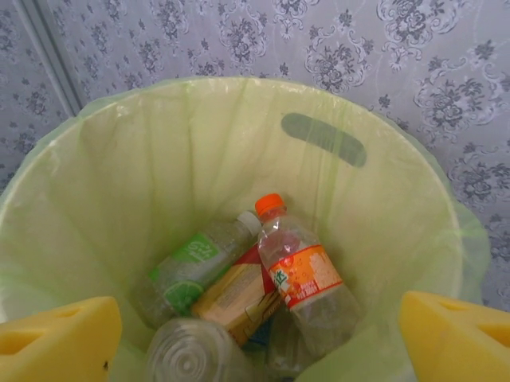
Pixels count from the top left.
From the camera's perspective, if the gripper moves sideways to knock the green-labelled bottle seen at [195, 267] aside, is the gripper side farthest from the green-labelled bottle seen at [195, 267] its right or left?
Right
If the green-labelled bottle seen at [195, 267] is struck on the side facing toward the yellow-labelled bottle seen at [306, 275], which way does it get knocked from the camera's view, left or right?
Left
